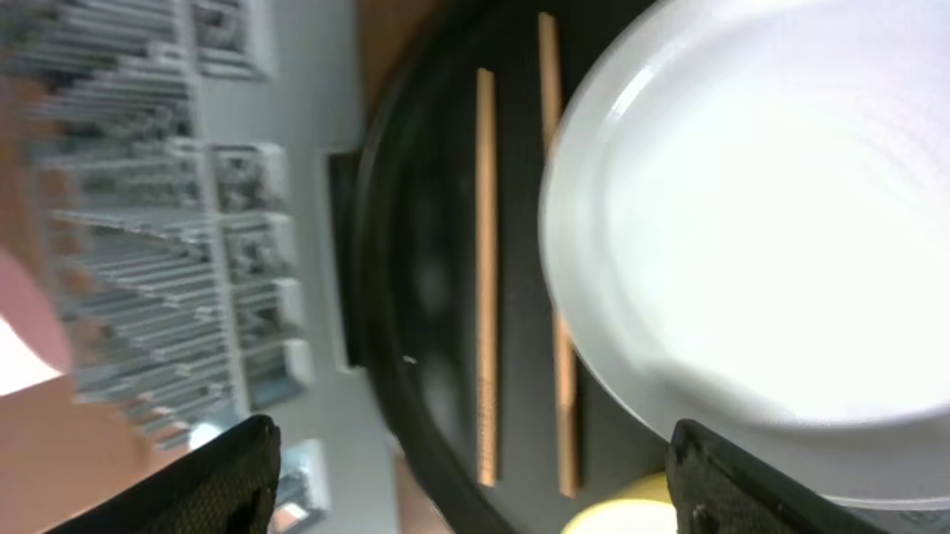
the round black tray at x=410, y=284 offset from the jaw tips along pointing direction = 8 inches
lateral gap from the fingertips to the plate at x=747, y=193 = right by 4 inches
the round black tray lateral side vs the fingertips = left
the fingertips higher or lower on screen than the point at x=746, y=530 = higher
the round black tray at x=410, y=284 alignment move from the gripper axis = left by 2 inches and down by 3 inches
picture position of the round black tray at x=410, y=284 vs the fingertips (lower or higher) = higher
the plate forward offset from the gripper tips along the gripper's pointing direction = 4 inches
